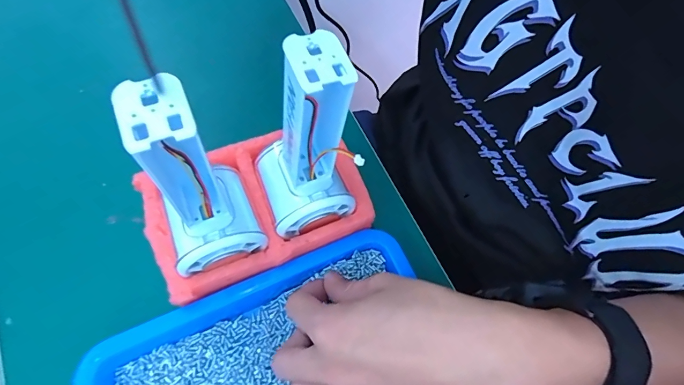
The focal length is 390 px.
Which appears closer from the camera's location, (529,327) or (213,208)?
(529,327)

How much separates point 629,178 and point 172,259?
0.28 m

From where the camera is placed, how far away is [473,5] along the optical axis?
259 millimetres

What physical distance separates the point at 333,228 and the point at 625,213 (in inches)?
7.26

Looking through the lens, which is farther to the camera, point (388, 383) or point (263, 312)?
point (263, 312)

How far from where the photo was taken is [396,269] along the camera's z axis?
0.28 meters

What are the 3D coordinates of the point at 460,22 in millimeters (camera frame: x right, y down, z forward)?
(82, -118, 273)

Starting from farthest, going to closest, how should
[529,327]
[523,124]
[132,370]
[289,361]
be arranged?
[523,124] > [132,370] > [289,361] > [529,327]

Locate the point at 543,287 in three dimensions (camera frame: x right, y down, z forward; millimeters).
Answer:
(126, 59, 245)

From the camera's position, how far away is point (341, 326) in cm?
20.2

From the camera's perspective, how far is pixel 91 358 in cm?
23.2

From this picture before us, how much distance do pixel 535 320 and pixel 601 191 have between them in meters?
0.12

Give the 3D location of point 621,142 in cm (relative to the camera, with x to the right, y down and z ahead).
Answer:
(16.0, -2.8, 22.5)

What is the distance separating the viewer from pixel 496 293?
0.843 feet

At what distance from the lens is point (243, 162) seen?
0.914 feet

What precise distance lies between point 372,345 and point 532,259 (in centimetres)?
20.1

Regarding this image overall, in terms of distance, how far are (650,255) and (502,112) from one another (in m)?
0.13

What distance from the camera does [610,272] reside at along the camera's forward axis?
0.886ft

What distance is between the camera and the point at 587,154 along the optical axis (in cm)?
24.8

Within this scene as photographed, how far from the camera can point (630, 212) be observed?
0.24m

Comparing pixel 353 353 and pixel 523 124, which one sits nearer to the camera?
pixel 353 353

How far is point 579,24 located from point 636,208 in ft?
0.38

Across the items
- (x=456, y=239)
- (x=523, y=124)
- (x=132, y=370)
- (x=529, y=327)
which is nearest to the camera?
(x=529, y=327)
